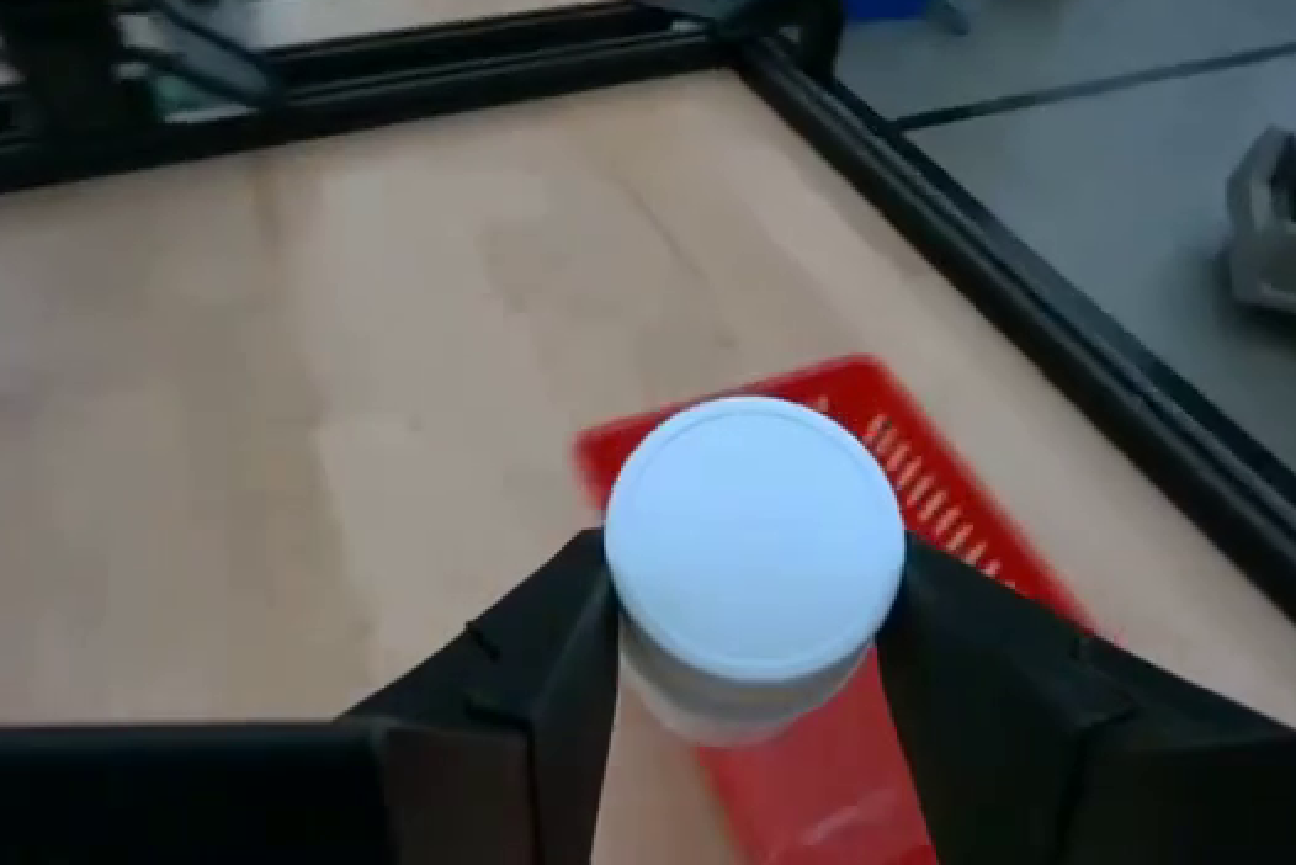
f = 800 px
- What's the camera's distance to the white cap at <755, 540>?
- Around 3.6 inches.
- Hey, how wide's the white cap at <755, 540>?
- Close to 1.3 inches.
